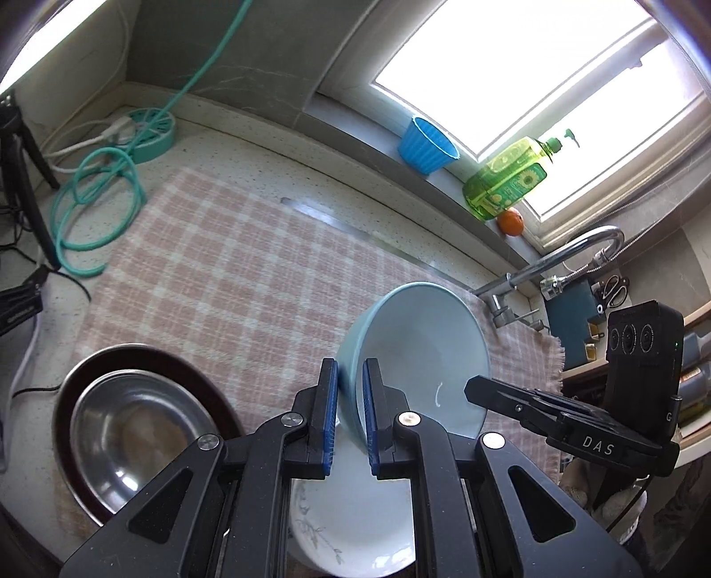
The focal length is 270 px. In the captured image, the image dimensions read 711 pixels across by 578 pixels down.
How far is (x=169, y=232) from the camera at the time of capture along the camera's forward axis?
233 mm

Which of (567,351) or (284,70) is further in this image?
(567,351)

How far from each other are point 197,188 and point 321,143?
0.223 meters

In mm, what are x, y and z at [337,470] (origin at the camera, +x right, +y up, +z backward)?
(-12, -157, -209)

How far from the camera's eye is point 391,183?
0.452 m

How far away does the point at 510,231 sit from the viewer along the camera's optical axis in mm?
549

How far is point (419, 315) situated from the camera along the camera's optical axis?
6.56 inches

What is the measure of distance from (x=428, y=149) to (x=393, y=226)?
15.4 cm

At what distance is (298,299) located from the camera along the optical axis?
0.285 meters

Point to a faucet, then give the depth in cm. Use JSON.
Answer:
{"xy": [569, 254], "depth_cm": 34.0}

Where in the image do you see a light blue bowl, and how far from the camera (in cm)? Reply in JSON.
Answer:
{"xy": [418, 347], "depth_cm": 17.3}

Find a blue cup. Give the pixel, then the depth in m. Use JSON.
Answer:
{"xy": [427, 147], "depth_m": 0.394}

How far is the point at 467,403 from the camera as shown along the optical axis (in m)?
0.162

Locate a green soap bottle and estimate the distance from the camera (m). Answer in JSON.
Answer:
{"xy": [507, 182], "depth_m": 0.429}

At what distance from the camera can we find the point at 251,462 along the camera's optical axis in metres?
0.058

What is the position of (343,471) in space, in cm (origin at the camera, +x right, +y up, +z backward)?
(-0.6, -16.0, -21.2)

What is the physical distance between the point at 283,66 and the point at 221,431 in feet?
1.429

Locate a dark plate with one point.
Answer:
(67, 391)

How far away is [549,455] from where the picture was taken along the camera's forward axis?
45.3cm

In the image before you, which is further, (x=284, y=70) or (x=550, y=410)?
(x=284, y=70)

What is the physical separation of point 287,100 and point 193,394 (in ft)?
1.330

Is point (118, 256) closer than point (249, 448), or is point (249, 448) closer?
point (249, 448)

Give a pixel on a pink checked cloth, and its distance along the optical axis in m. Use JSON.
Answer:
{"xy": [222, 267], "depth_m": 0.253}
